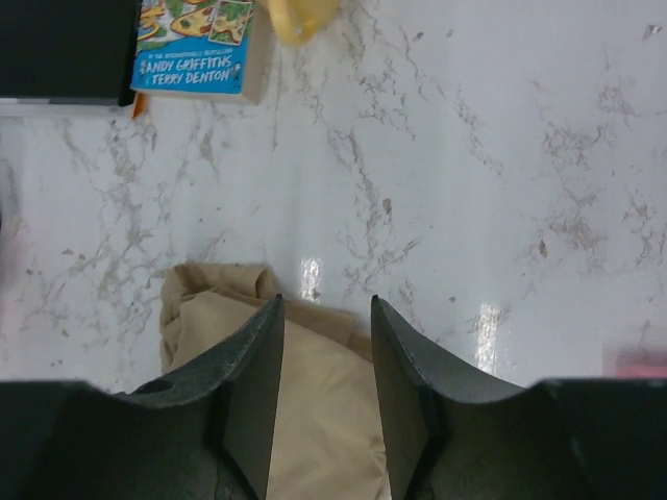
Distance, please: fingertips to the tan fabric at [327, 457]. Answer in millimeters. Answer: 252 millimeters
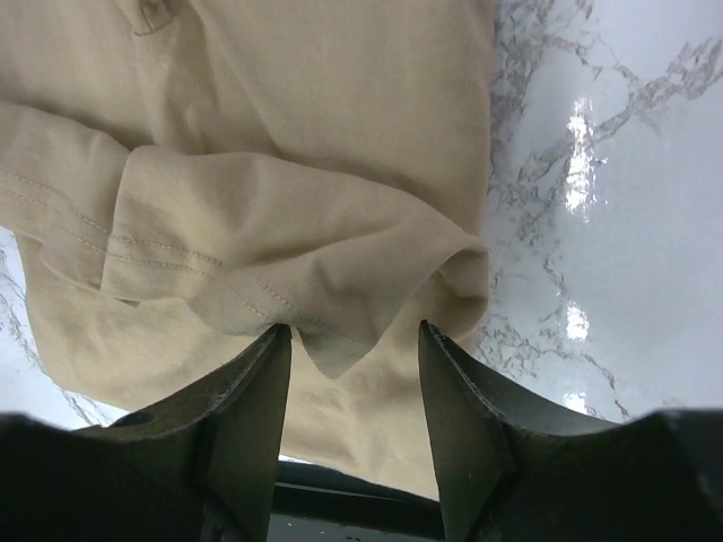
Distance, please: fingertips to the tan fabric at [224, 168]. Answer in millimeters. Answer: 71 millimeters
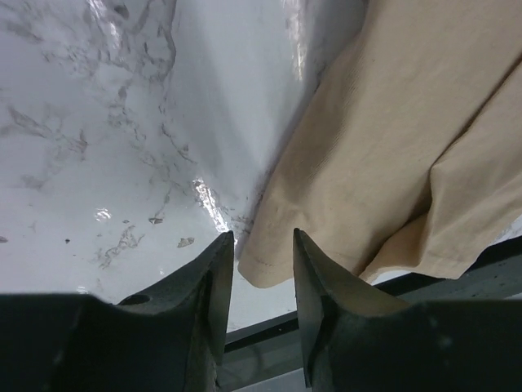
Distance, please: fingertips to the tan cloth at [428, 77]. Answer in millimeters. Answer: 103 millimeters
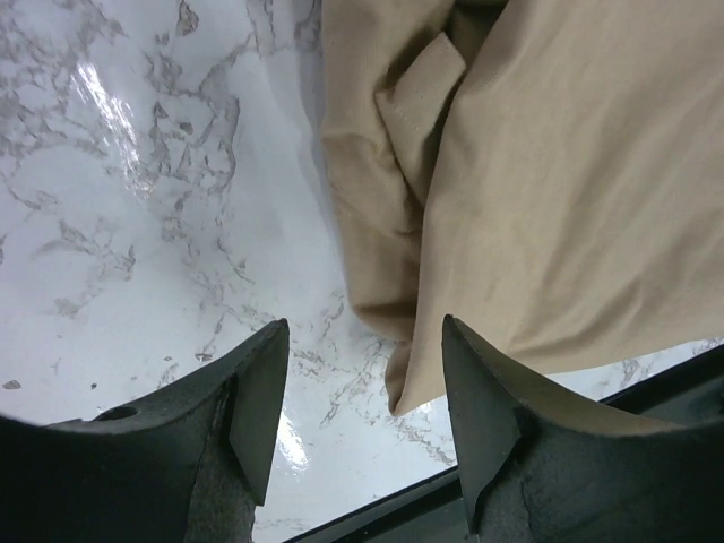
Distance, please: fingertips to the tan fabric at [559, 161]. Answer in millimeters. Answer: 97 millimeters
